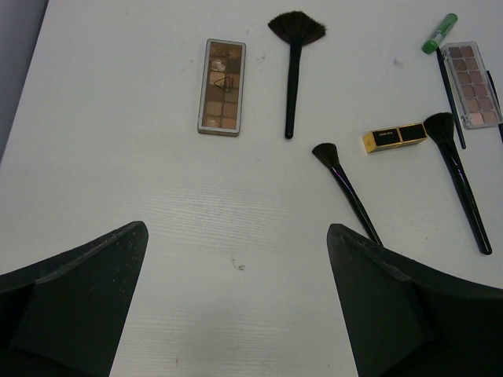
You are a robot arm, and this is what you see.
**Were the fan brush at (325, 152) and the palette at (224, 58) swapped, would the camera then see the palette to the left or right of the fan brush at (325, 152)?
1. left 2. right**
2

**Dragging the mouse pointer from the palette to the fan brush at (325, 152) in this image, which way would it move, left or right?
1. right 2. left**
1

